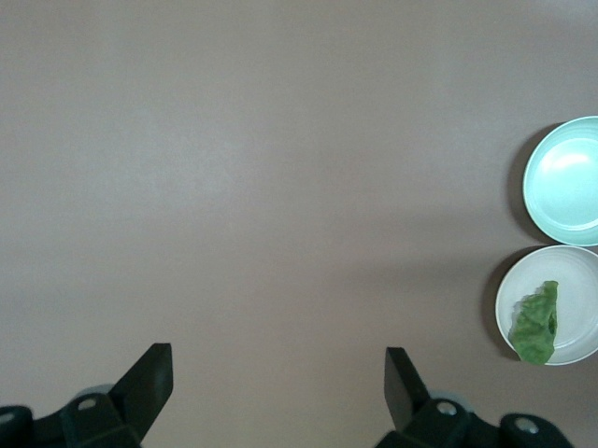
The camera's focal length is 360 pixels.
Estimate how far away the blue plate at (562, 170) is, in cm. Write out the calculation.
True size ≈ 17.9 cm
Edge pixels: (560, 125), (560, 242)
Apparent size = 242 − 125 = 117 px
Depth = focal length × true size / apparent size = 360 × 17.9 / 117 = 55.1 cm
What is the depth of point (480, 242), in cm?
58.6
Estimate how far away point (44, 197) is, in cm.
58.8
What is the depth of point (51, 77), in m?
0.57
